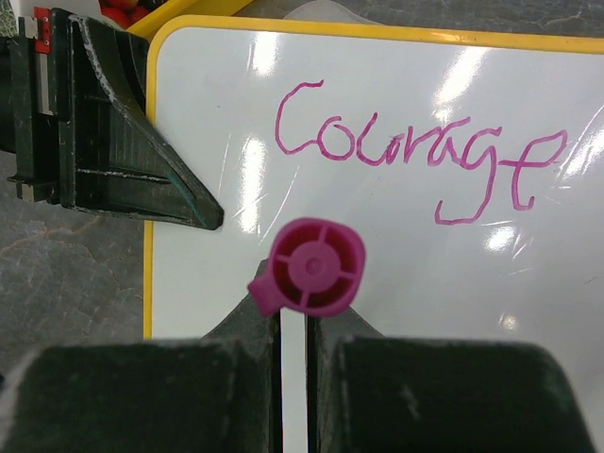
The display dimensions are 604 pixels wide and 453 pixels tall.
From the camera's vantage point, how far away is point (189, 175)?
0.206 meters

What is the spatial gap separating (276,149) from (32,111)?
12.3cm

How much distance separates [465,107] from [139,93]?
17.6 centimetres

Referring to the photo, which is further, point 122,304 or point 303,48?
point 122,304

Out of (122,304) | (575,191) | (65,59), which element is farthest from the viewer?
(122,304)

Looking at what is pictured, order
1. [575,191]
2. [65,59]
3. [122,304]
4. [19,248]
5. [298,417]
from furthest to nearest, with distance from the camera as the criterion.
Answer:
1. [19,248]
2. [122,304]
3. [298,417]
4. [65,59]
5. [575,191]

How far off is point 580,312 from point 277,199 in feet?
0.512

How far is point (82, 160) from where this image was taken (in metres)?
0.200

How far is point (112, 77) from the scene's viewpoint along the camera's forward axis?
191mm

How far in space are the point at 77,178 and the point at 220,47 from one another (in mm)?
105

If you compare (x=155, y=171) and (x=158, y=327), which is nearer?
(x=155, y=171)

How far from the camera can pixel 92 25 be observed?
0.181 meters

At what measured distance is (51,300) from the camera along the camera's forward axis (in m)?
0.349

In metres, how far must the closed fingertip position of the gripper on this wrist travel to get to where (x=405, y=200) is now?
0.070

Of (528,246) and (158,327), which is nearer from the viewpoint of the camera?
(528,246)

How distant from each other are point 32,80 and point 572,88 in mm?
249

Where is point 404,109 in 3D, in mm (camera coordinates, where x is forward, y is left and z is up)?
(174, -49, 56)

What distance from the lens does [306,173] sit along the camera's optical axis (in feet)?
0.633

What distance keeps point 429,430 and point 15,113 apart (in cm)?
23.0

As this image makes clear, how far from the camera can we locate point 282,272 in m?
0.068

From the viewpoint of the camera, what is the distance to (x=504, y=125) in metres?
0.164

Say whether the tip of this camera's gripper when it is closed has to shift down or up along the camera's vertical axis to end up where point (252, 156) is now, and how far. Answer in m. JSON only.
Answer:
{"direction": "up", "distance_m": 0.056}

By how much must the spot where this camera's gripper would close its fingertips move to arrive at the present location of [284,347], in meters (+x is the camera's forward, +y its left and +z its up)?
(0.073, 0.007, -0.055)

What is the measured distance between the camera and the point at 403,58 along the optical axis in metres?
0.170

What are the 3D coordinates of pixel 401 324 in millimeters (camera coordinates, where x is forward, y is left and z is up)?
(196, -54, -52)

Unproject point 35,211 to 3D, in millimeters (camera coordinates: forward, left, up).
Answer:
(393, 286, 16)

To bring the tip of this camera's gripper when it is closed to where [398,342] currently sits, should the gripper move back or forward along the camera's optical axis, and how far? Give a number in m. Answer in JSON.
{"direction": "back", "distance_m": 0.115}
